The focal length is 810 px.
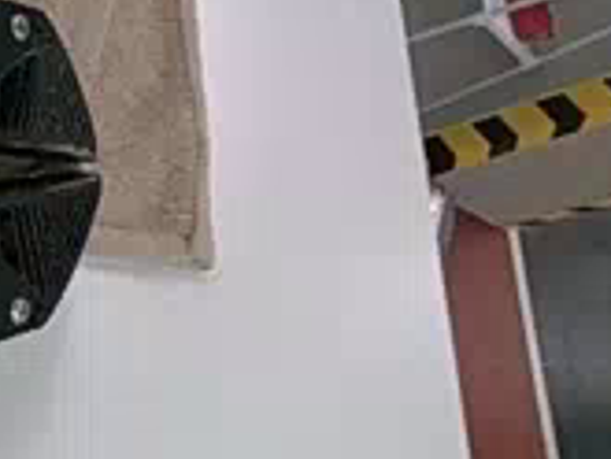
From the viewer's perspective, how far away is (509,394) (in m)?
2.628

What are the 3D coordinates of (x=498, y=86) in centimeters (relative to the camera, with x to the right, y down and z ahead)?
(53.8, -39.7, 218.4)

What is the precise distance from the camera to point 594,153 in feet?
7.458

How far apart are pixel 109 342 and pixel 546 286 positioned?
3.170m

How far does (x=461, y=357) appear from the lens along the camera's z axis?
7.885 ft

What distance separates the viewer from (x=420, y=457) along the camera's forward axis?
35.7cm

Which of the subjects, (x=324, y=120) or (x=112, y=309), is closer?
(x=112, y=309)

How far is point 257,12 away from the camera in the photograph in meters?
0.341

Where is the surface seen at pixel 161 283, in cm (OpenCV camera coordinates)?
(-4.4, 1.6, 25.7)

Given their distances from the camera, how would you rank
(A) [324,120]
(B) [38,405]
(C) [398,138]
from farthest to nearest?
1. (C) [398,138]
2. (A) [324,120]
3. (B) [38,405]

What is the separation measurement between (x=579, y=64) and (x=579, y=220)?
203.4cm

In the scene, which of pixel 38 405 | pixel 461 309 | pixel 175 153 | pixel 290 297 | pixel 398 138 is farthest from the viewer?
pixel 461 309

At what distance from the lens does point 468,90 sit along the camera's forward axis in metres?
2.188

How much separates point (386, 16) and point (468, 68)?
74.20 inches

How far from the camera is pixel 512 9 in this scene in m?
1.810

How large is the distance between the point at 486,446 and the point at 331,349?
7.263ft

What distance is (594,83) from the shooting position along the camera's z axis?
2.023 metres

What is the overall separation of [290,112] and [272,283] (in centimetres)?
8.1

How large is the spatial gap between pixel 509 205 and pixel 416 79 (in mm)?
577

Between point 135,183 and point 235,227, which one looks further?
point 235,227

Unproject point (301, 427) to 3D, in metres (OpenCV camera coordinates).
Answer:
(-0.001, 0.071, 0.296)

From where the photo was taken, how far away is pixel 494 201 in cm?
259.6

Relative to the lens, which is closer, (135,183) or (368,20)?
(135,183)
